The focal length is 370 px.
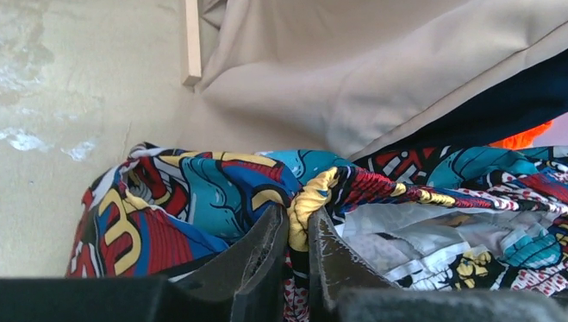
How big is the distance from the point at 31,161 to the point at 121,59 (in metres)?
0.112

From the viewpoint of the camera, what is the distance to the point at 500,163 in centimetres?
23.2

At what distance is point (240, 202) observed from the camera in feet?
0.594

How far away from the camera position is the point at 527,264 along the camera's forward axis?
26.3 centimetres

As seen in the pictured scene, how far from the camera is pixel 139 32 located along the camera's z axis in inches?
14.06

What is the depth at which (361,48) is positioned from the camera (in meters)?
0.224

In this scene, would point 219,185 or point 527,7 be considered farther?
point 219,185

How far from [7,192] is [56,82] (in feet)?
0.302

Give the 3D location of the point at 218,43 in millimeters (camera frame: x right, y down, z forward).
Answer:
(-63, -113, 362)

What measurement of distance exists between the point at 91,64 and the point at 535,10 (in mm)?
329

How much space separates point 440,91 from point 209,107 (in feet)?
0.681

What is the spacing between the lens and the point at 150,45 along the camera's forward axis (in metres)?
0.359

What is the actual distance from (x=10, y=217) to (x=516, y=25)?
0.336 meters

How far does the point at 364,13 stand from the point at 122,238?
186mm

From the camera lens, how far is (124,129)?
33.3cm

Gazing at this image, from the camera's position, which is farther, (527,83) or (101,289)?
(527,83)

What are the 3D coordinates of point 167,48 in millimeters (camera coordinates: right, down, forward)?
(-112, -109, 367)

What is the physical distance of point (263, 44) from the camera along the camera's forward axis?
0.340 meters

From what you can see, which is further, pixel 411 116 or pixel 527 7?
pixel 411 116

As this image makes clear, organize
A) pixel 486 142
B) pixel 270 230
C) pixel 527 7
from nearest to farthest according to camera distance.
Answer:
pixel 270 230, pixel 527 7, pixel 486 142

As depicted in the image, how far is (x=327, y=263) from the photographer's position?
0.086 metres

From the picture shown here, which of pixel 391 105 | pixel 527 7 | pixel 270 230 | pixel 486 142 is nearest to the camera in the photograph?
pixel 270 230

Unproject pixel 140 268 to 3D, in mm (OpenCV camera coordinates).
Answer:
(-71, 53, 191)
